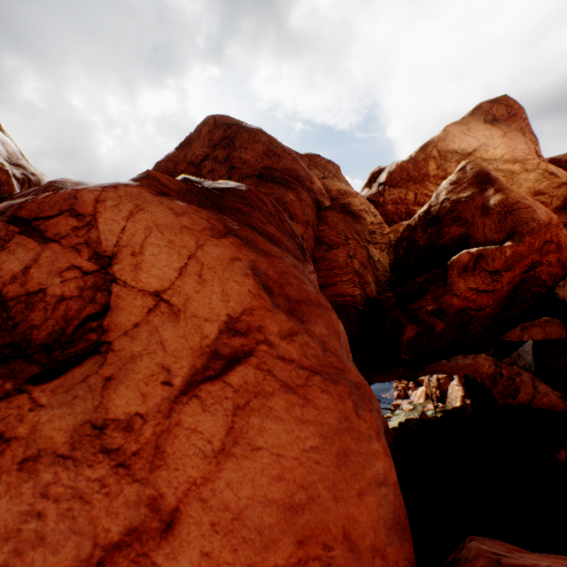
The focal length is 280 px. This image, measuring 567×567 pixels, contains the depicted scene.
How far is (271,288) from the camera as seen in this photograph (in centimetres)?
896

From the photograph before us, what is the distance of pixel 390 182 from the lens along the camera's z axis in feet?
116

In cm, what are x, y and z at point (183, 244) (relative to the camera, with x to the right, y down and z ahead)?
(-293, -116, 834)

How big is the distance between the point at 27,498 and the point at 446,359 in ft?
75.6

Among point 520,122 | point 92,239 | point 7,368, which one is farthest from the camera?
point 520,122

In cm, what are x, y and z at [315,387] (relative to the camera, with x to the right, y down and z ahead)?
(87, 280, 761)

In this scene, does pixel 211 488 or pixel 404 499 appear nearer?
pixel 211 488

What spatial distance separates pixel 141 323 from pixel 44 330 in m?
2.06

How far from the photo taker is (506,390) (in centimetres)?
1845

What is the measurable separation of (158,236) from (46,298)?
3.02 meters

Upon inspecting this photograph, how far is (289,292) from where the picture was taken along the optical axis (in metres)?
9.41

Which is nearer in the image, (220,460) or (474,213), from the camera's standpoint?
(220,460)

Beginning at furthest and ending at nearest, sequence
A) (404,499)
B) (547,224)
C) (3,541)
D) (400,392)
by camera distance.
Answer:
(400,392)
(547,224)
(404,499)
(3,541)

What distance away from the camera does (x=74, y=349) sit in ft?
20.7

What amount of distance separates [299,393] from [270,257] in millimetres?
4509

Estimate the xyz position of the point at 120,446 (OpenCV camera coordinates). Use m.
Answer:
(-2.89, 2.89, 5.00)

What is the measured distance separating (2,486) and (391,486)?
8248 mm

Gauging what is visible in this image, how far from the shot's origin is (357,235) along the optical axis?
25.2m

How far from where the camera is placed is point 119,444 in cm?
502

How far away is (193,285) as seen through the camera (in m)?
7.75

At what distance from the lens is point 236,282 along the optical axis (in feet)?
26.8

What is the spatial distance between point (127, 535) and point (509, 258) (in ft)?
65.8

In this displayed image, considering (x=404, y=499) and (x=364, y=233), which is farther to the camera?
(x=364, y=233)
